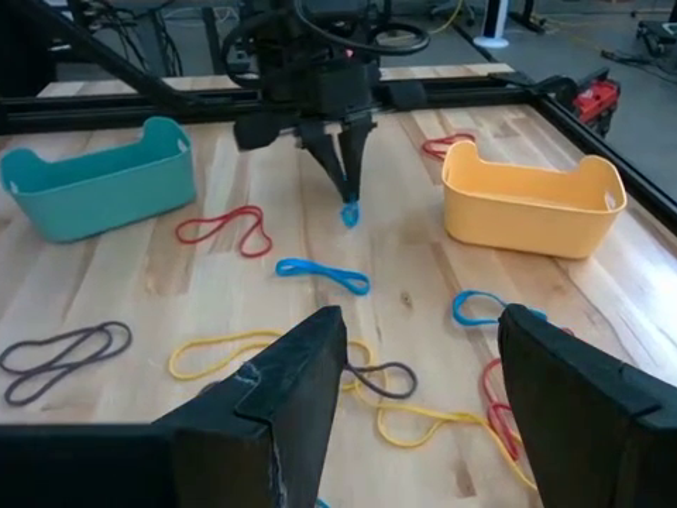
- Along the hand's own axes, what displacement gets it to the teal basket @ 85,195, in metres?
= left: 0.27 / down: 0.04 / forward: 0.28
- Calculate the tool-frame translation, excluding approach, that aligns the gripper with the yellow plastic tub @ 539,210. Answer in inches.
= right: 4 / down: 2
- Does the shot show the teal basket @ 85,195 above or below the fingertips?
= above
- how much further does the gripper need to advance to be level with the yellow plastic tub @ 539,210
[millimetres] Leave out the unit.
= 265
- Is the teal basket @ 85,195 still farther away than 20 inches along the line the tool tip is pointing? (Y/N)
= N
